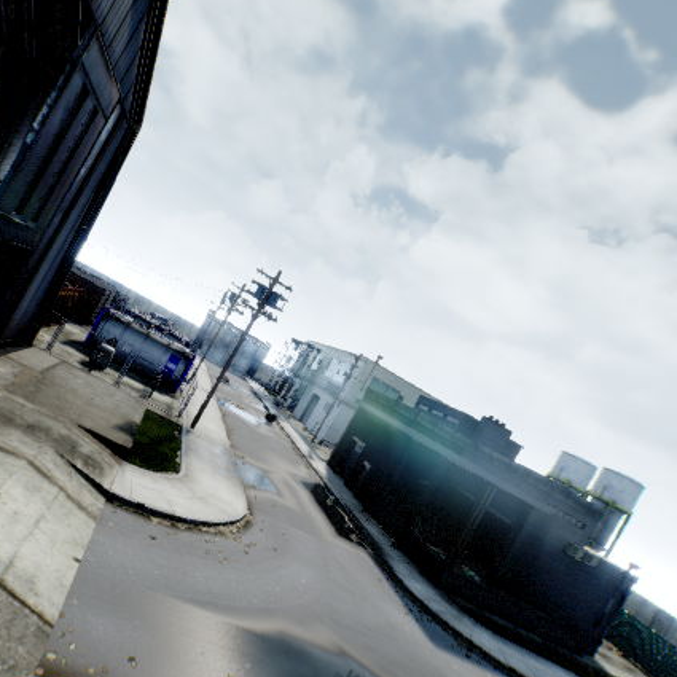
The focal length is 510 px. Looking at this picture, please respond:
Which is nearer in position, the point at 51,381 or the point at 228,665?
the point at 228,665

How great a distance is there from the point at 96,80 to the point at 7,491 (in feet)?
38.6

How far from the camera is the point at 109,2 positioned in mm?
13494

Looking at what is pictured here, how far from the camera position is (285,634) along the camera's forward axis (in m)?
12.5

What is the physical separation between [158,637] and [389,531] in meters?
21.4

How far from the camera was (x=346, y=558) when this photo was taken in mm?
21199

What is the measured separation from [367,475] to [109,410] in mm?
19480

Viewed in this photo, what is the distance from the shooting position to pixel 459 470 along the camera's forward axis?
3310 cm

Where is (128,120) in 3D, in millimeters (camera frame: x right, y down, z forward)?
(-8450, -8642, 20147)

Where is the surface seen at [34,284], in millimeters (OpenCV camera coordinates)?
(-12237, -2122, 19578)

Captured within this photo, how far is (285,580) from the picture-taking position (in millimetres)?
15597

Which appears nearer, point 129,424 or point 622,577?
point 129,424

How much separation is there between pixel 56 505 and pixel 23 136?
1667 cm

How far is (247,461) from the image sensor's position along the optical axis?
28.1 m

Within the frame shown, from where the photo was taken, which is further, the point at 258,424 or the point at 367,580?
the point at 258,424

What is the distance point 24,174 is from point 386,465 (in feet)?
85.8

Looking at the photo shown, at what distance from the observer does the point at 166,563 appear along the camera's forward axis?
12494mm

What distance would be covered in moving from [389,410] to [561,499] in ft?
42.9

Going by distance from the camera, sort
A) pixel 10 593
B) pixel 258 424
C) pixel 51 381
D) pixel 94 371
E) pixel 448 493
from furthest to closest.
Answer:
pixel 258 424, pixel 448 493, pixel 94 371, pixel 51 381, pixel 10 593

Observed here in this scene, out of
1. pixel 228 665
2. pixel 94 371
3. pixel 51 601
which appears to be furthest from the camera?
pixel 94 371

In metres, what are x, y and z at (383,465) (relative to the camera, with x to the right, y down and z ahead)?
(2.81, 8.47, 33.39)

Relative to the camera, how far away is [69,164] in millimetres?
16126

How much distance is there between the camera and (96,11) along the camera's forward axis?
1306 cm
